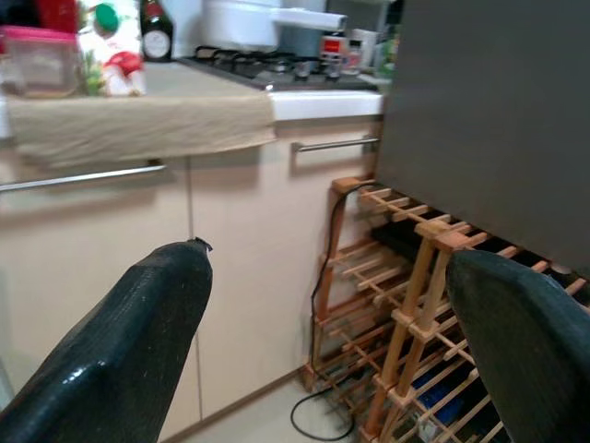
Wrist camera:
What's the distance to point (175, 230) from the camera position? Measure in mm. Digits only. 590
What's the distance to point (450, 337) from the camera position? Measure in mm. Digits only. 675
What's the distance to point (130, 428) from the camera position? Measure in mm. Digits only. 63
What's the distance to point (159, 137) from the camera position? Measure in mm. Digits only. 491
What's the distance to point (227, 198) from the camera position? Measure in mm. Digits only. 626
